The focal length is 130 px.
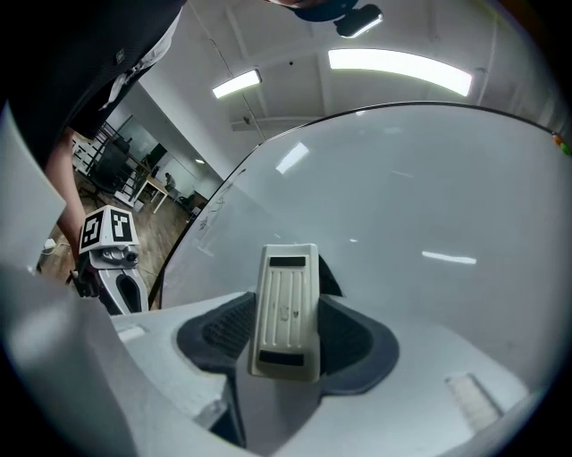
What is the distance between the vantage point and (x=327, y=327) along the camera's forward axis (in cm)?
7.7

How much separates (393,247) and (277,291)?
4.27 inches

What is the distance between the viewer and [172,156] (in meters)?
3.73

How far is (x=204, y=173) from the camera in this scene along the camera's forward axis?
4729mm

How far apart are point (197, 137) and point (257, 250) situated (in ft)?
15.28

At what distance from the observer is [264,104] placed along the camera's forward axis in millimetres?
2383

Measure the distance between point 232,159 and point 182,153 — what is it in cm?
198.1

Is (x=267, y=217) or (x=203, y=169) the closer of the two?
(x=267, y=217)

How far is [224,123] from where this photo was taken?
131.14 inches

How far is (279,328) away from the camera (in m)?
0.08

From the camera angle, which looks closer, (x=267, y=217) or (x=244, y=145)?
(x=267, y=217)

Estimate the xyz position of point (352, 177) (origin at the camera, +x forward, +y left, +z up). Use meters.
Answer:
(0.178, -0.095, 0.072)

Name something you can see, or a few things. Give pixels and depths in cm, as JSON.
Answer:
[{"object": "ribbed eraser", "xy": [286, 304], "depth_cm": 9.4}]

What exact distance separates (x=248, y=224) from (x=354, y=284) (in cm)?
21.6

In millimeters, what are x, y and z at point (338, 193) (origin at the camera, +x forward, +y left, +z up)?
(176, -71, 46)

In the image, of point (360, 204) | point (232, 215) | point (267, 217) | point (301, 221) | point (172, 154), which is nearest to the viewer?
point (360, 204)

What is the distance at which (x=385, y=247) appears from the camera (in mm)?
108

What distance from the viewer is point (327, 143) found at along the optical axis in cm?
28.0
